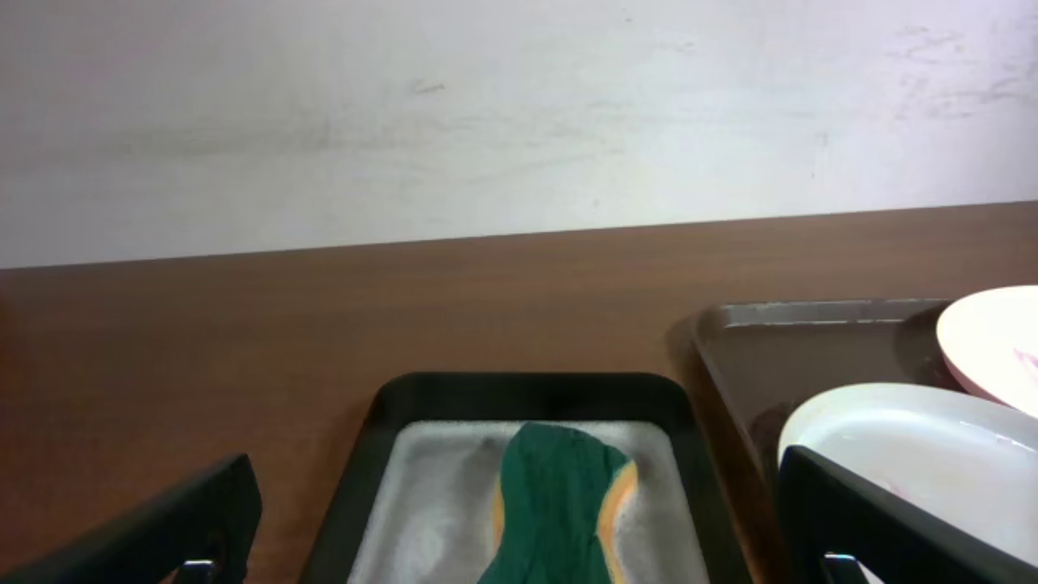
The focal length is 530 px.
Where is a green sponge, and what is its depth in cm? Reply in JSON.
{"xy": [568, 484], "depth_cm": 26.7}
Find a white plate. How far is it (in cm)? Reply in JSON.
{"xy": [935, 443], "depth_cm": 31.5}
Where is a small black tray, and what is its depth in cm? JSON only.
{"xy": [424, 396], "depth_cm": 34.2}
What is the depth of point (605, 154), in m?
0.597
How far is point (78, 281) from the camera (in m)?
0.560
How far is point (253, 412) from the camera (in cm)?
36.7
